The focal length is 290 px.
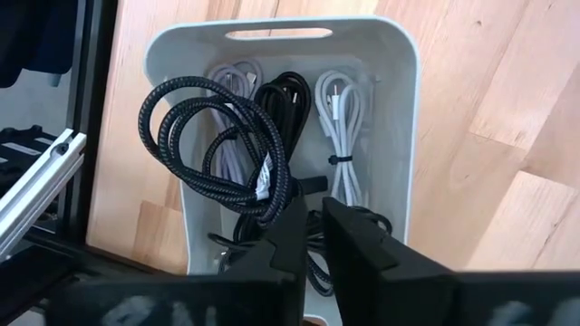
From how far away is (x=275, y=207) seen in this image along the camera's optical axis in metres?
0.168

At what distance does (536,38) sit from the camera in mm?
199

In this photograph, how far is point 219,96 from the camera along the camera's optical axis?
166mm

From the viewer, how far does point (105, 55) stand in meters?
0.238

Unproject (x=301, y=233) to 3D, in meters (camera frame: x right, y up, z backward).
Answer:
(0.003, -0.019, -0.078)

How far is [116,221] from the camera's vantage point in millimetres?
270

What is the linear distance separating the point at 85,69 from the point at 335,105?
0.203 metres

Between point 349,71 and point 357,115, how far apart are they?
0.032 m

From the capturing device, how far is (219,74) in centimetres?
21.4

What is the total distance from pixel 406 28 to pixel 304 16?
73 millimetres

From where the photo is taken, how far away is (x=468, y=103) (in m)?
0.213

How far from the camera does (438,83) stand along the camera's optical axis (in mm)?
213

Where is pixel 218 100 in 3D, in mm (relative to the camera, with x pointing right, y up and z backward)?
(-39, 35, -166)

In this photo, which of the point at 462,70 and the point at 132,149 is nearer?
the point at 462,70

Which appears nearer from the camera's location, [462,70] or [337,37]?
[337,37]

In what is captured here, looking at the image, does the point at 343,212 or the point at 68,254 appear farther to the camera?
the point at 68,254

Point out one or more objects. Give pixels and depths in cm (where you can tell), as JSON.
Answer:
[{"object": "black coil", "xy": [213, 136]}, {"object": "bin", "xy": [394, 109], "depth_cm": 18.2}]

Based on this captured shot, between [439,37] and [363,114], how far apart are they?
0.240 ft
